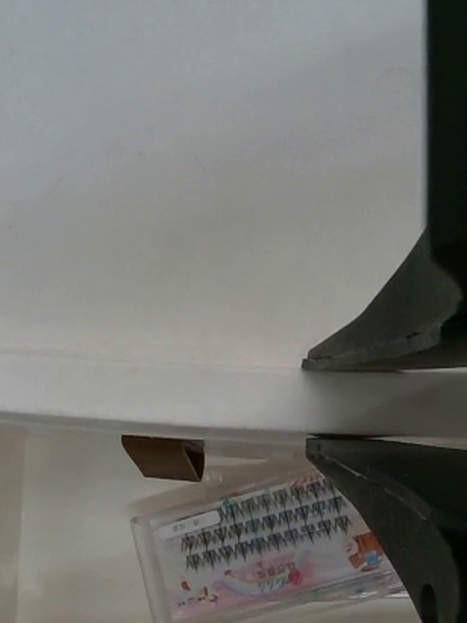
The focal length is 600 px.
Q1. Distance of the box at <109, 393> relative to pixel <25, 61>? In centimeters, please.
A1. 12.4 centimetres

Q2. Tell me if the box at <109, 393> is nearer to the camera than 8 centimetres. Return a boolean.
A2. False

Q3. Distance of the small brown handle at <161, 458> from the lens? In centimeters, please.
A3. 19.6 centimetres

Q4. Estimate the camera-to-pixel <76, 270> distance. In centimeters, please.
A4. 18.6 centimetres

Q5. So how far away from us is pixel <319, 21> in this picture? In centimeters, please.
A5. 19.7 centimetres

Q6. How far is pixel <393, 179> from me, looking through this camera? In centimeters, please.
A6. 18.2 centimetres

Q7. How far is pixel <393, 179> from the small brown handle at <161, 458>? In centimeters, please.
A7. 11.5 centimetres

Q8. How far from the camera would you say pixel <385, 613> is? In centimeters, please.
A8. 27.9 centimetres

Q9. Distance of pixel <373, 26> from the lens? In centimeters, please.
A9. 19.4 centimetres

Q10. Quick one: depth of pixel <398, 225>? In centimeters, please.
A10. 17.8 centimetres

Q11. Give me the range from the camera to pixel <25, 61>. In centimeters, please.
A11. 21.0 centimetres

